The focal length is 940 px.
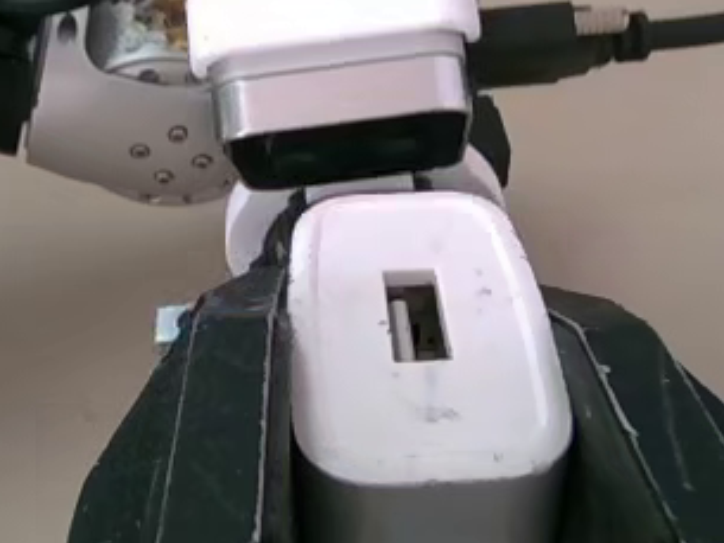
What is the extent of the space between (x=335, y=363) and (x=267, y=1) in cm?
8.1

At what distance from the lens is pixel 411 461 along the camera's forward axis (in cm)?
7.1

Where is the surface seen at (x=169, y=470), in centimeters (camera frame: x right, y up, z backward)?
(-1.3, -1.3, -6.3)

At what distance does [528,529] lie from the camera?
0.075m

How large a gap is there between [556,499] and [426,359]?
0.016m

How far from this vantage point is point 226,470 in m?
0.063

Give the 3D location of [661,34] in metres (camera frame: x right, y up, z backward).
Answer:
(0.053, 0.042, -0.166)

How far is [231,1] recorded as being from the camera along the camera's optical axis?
14.1cm

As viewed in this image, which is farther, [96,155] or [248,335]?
[96,155]

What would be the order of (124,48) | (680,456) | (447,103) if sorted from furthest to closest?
(124,48), (447,103), (680,456)

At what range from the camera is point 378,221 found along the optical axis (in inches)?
3.52

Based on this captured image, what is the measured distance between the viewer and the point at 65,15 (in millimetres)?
235

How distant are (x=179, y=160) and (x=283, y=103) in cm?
12.2

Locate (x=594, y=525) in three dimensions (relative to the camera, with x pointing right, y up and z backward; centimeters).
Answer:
(1.7, -1.9, -7.1)

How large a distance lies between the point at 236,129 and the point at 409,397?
0.080 m

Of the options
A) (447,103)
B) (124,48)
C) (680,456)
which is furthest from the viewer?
(124,48)

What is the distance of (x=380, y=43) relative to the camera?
0.141m

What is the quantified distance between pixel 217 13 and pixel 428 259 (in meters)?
0.073

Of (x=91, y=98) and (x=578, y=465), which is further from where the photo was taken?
(x=91, y=98)

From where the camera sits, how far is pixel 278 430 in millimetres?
67

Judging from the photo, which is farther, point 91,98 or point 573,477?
point 91,98

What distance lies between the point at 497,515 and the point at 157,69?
0.194 meters

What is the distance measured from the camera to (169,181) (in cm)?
26.4
